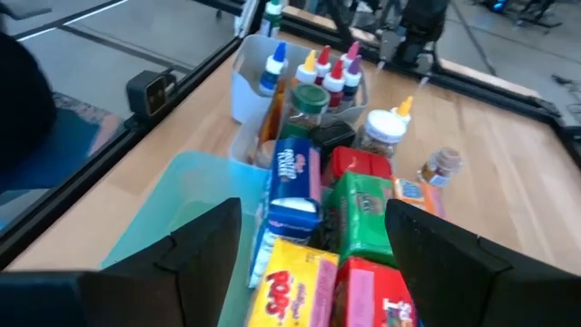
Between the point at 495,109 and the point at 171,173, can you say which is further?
the point at 495,109

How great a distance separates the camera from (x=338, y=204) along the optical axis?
0.24 metres

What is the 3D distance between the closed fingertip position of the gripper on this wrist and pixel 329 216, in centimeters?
15.0

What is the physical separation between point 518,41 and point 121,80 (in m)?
5.09

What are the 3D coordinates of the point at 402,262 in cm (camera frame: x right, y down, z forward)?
(3.6, 3.2, 9.3)

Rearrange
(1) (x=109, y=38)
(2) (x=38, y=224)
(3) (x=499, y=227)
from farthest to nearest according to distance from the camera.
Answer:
(1) (x=109, y=38) → (3) (x=499, y=227) → (2) (x=38, y=224)

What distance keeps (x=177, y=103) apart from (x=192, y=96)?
0.03m

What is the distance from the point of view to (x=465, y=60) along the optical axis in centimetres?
320.2

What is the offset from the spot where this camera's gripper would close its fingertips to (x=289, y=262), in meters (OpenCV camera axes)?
(-0.011, 0.039, 0.059)

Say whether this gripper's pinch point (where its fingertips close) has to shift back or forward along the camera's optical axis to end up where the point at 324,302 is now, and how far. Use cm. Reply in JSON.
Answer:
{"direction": "forward", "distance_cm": 5.0}

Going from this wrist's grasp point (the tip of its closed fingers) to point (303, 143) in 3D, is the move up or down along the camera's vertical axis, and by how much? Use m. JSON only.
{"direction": "up", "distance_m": 0.033}

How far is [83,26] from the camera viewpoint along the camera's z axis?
2089 mm

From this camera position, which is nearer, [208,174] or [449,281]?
[449,281]

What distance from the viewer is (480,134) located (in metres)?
0.58

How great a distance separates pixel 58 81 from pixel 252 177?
74.33 inches

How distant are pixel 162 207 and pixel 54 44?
2236 mm

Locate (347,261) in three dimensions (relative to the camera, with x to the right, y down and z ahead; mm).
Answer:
(37, 64, 189)

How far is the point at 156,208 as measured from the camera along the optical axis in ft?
0.87

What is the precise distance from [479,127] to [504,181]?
15.5 cm

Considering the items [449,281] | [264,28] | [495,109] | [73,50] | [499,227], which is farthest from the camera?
[73,50]

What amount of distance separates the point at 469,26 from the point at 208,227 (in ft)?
17.20

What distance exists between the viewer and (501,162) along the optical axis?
52.8 centimetres

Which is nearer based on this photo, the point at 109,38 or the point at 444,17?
the point at 444,17

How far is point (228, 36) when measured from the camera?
2.46m

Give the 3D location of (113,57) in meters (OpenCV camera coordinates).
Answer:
(-1.140, -0.673, 1.905)

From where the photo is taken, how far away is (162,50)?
6.883ft

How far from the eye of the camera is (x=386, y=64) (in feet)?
2.28
